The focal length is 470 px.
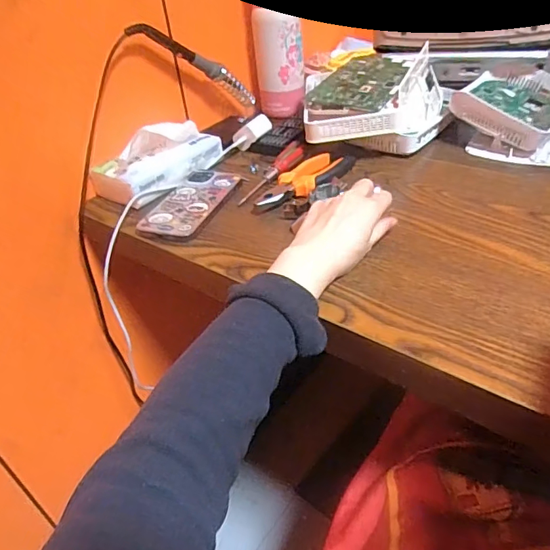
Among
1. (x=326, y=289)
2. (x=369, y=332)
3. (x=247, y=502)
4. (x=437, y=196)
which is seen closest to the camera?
(x=369, y=332)

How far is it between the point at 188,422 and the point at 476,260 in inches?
11.92

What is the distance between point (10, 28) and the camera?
44.5 cm

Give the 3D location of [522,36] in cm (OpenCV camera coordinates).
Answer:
(33.6, -32.4, 64.1)

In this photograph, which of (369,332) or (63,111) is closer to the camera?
(369,332)

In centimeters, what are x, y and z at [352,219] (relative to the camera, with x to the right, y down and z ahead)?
(6.7, -4.8, 40.8)

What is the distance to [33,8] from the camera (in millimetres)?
454

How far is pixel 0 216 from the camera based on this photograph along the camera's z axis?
1.700ft

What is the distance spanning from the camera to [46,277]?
58.8cm

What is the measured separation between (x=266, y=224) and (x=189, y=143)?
0.543ft

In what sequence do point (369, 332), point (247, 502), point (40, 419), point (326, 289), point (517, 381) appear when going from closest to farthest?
point (517, 381), point (369, 332), point (326, 289), point (40, 419), point (247, 502)

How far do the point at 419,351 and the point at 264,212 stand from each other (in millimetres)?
244

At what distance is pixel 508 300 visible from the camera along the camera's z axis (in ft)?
1.26

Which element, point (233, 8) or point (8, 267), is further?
point (233, 8)

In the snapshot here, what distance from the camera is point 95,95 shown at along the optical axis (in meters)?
0.54

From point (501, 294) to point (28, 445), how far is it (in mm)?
626

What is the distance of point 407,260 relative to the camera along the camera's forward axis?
43.4 cm

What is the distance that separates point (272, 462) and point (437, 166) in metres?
0.78

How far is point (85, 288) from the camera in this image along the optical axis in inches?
24.66

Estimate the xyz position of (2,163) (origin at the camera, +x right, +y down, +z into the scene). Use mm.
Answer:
(-288, -118, 497)

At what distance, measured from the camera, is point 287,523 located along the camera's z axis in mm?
970

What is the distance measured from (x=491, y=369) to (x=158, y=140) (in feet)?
1.44

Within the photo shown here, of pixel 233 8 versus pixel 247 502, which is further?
pixel 247 502
